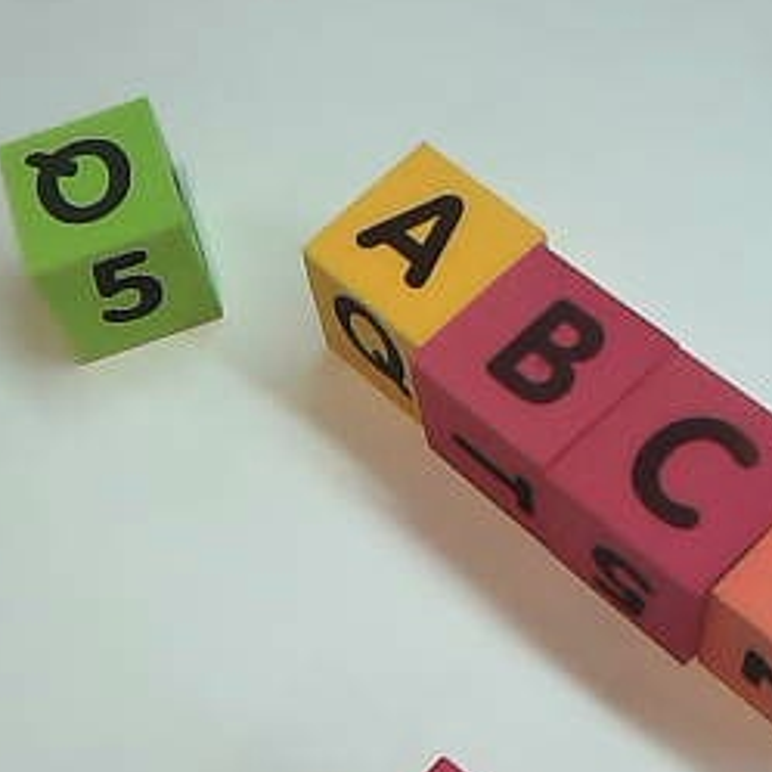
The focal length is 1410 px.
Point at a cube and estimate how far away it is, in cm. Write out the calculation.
Location: (106, 234)
Endpoints: (69, 125), (144, 342)
Size in pixels = √((144 - 69)² + (342 - 125)²) = 230 px
Actual size ≈ 6.9 cm
Distance from the camera = focal length · actual size / size in pixels = 1410 · 6.9 / 230 = 42.3 cm
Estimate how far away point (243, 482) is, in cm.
43.2
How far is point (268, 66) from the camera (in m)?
0.497
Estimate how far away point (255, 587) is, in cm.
41.6
